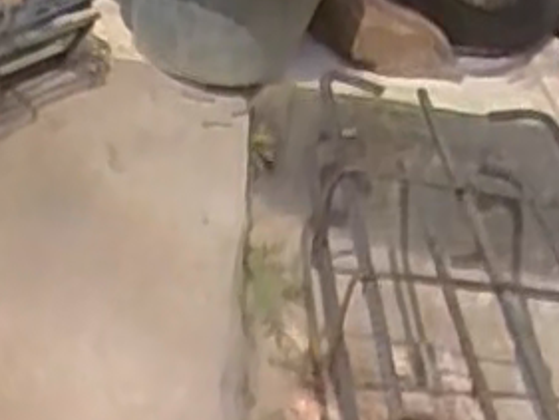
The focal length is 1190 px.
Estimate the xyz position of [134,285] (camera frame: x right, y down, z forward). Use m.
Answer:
(-0.122, 0.064, 1.005)

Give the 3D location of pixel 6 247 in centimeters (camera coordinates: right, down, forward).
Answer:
(-23.2, 3.3, 100.1)

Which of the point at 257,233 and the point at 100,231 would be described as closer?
the point at 100,231

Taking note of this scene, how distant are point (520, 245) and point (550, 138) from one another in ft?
0.362

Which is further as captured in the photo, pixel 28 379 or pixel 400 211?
pixel 400 211

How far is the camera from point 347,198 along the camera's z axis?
1.133 metres

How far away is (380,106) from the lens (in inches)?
43.50

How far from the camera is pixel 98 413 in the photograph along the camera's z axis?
0.859 meters

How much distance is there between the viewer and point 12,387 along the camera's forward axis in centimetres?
85.3

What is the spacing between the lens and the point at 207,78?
1146mm

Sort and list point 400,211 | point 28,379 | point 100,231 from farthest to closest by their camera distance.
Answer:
point 400,211 → point 100,231 → point 28,379

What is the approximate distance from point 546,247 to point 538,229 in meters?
0.025

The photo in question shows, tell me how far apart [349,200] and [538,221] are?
6.86 inches

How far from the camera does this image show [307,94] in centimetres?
111.5

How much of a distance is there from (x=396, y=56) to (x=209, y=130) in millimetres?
189

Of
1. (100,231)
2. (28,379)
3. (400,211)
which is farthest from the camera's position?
(400,211)

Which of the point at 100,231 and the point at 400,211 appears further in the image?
the point at 400,211

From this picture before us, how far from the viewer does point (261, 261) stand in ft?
3.624

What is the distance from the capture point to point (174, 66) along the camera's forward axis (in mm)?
1164

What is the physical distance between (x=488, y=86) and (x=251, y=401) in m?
0.382

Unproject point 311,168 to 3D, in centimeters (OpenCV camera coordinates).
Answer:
(2.9, -3.9, 111.4)

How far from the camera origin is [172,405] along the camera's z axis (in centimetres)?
88.6

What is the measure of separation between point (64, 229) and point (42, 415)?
0.683 feet
